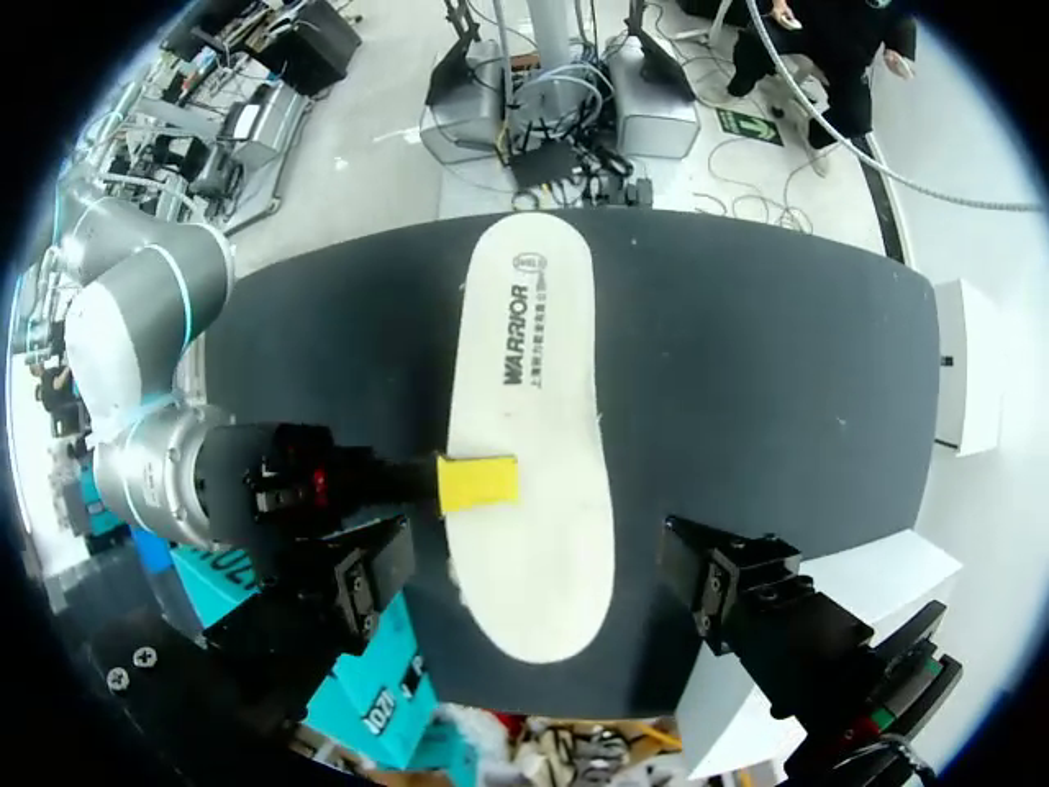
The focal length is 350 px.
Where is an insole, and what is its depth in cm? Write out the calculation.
Location: (533, 558)
Edge pixels: (448, 445), (598, 433)
Size in the image = sqrt((598 - 448)**2 + (445 - 433)**2) = 150 px
Real size ~ 7.3 cm
Distance from the camera = focal length * real size / size in the image = 350 * 7.3 / 150 = 17.0 cm
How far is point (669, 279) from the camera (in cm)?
29.1
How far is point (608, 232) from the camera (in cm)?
29.3
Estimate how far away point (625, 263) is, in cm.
29.5
